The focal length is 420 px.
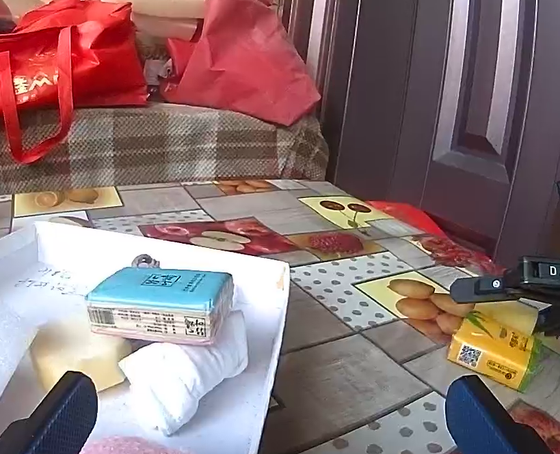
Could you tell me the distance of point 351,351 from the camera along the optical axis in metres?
0.305

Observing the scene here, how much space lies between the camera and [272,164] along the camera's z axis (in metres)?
0.828

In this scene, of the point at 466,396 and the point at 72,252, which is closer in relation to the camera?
the point at 466,396

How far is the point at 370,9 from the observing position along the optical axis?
2.757ft

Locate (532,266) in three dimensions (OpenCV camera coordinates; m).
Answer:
(0.160, 0.022, 0.231)

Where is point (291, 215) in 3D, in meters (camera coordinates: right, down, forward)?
(0.016, -0.017, 0.598)

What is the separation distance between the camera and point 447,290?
1.398 feet

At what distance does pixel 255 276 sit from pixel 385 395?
13.7 centimetres

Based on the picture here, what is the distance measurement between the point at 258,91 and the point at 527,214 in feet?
1.836

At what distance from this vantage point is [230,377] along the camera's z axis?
235mm

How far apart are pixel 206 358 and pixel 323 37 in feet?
2.925

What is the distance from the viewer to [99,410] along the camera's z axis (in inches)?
7.92

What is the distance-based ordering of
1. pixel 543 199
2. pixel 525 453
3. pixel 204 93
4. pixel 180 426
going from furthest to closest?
pixel 204 93 → pixel 543 199 → pixel 180 426 → pixel 525 453

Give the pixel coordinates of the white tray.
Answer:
[270,364]

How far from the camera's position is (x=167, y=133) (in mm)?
749

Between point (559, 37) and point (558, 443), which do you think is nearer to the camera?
point (558, 443)

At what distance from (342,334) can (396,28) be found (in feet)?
2.708

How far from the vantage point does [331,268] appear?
1.462 ft
